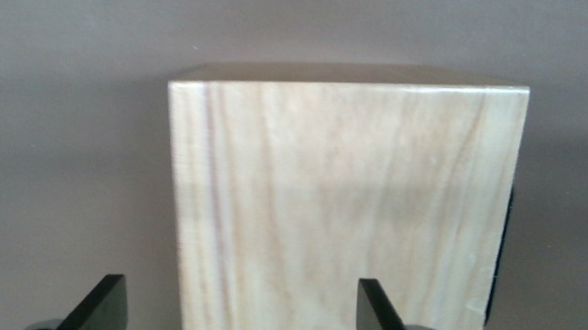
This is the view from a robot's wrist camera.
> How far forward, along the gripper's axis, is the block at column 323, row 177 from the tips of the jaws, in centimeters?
Approx. 13.7 centimeters.
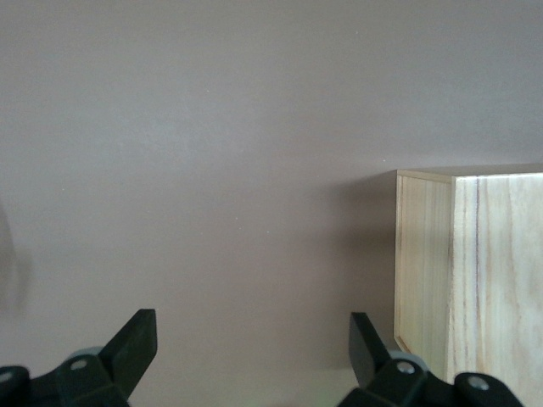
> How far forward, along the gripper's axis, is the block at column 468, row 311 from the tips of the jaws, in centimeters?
Approx. 26.6 centimeters.
